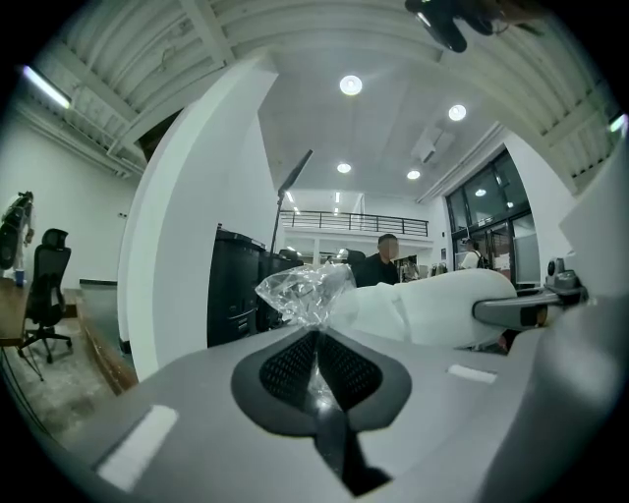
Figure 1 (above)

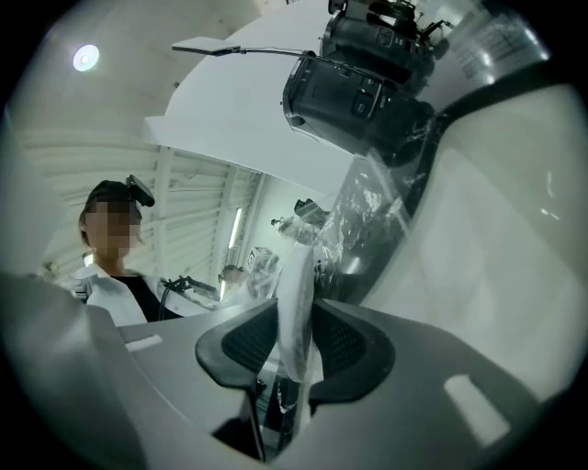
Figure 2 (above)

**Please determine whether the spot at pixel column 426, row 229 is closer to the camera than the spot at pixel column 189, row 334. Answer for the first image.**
no

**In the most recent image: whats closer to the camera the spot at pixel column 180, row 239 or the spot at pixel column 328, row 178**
the spot at pixel column 328, row 178

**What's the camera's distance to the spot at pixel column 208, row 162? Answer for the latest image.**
2.13 m

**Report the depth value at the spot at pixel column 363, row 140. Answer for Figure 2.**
0.73 m

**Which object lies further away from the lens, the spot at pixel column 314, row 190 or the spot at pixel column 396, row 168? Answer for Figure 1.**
the spot at pixel column 314, row 190

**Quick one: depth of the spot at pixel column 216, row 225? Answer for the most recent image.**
3.29 m

